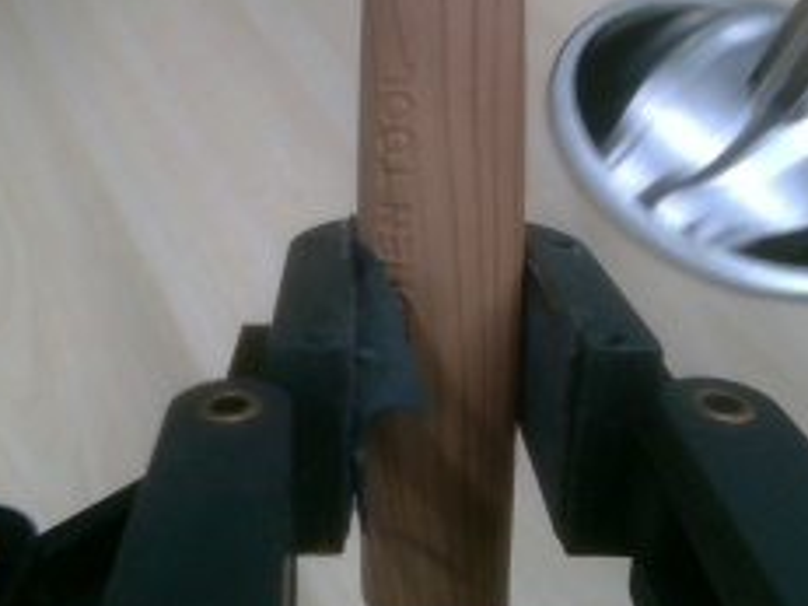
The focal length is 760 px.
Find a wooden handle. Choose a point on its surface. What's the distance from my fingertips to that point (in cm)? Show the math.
Where the fingertips would meet: pixel (418, 289), depth ≈ 11.2 cm
Wooden handle: pixel (442, 141), depth ≈ 8.5 cm
Forward = object depth - fingertip depth = 8.5 - 11.2 = -2.7 cm
Right of the fingertips ≈ 0.0 cm
Down from the fingertips ≈ -1.8 cm
Total distance = √(forward² + right² + down²) = √((-2.7)² + 0.0² + (-1.8)²) = 3.2 cm
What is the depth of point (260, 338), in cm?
8.9
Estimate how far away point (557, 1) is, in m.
0.312
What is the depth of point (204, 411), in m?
0.069
